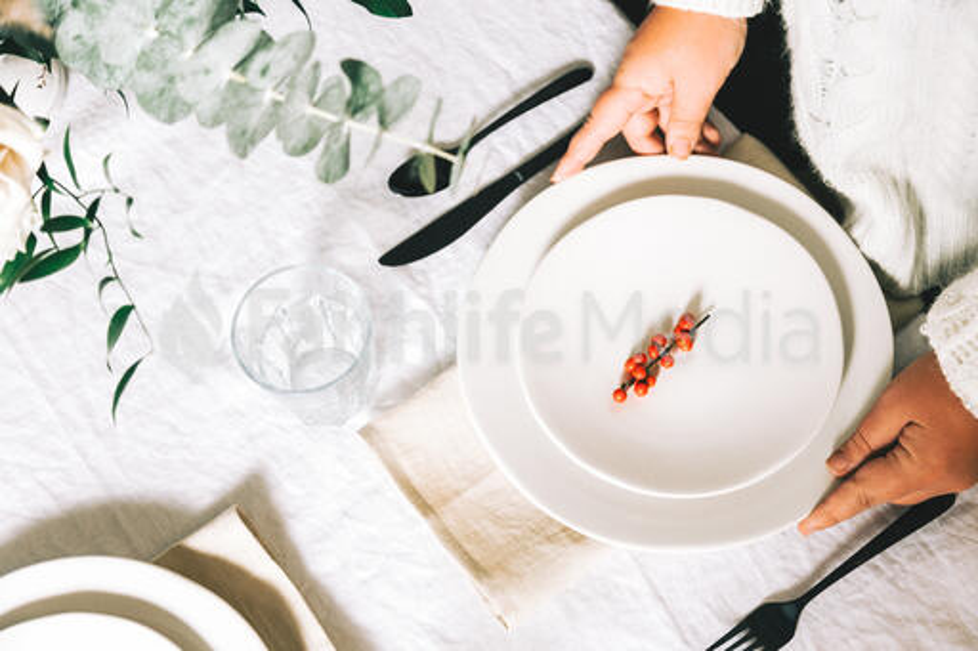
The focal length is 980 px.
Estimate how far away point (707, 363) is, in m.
0.587
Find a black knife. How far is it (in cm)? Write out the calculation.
Pixel: (472, 207)
Endpoints: (384, 266), (583, 123)
Span in pixels = sqrt((583 - 384)^2 + (266 - 123)^2) = 245 px
Actual span: about 16.2 cm
Depth = focal length * actual span / span in pixels = 980 * 16.2 / 245 = 64.8 cm
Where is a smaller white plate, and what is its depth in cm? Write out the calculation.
Pixel: (709, 384)
Endpoints: (522, 319), (839, 373)
Span in pixels = sqrt((839 - 522)^2 + (373 - 319)^2) = 322 px
Actual span: about 19.4 cm
Depth = focal length * actual span / span in pixels = 980 * 19.4 / 322 = 59.0 cm
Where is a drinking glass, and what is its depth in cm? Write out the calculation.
Pixel: (306, 340)
Endpoints: (272, 272), (348, 419)
Span in pixels = sqrt((348 - 272)^2 + (419 - 272)^2) = 165 px
Actual span: about 10.7 cm
Depth = focal length * actual span / span in pixels = 980 * 10.7 / 165 = 63.6 cm
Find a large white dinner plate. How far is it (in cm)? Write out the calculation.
Pixel: (593, 489)
Endpoints: (463, 394), (887, 314)
Span in pixels = sqrt((887 - 463)^2 + (394 - 314)^2) = 431 px
Actual span: about 26.0 cm
Depth = focal length * actual span / span in pixels = 980 * 26.0 / 431 = 59.1 cm
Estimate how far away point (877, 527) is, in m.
0.599
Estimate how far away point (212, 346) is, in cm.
63.6
